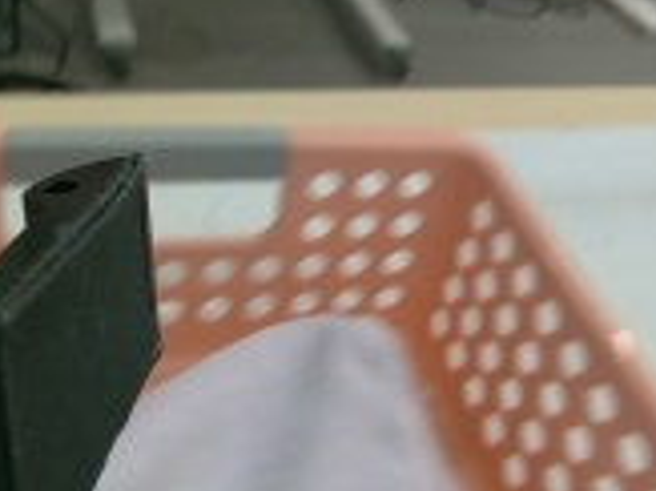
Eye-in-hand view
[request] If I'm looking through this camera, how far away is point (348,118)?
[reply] Approximately 46.0 centimeters
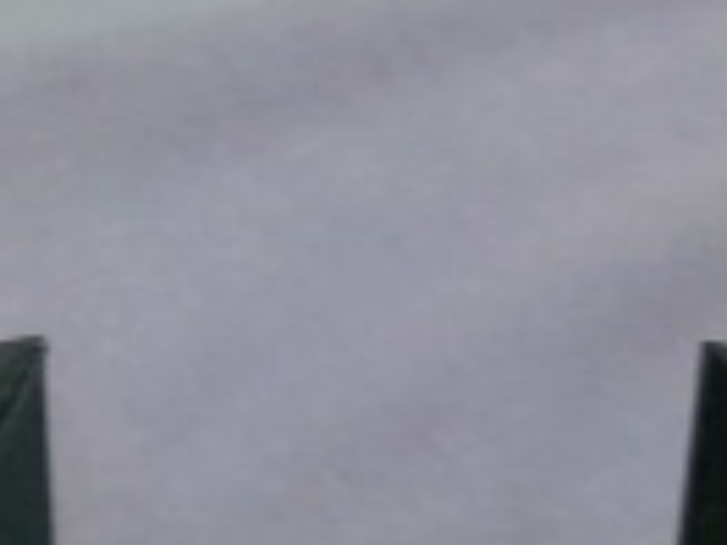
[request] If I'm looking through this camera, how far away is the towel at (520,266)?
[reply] Approximately 21.5 centimeters
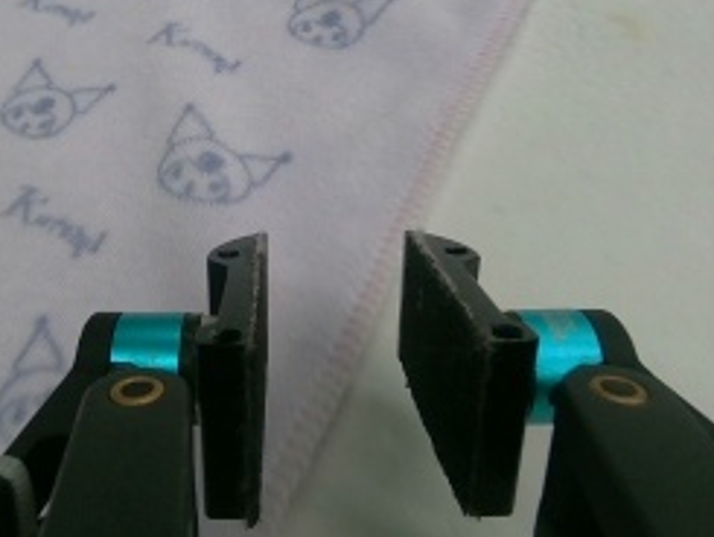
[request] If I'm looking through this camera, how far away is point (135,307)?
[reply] Approximately 11.7 centimeters
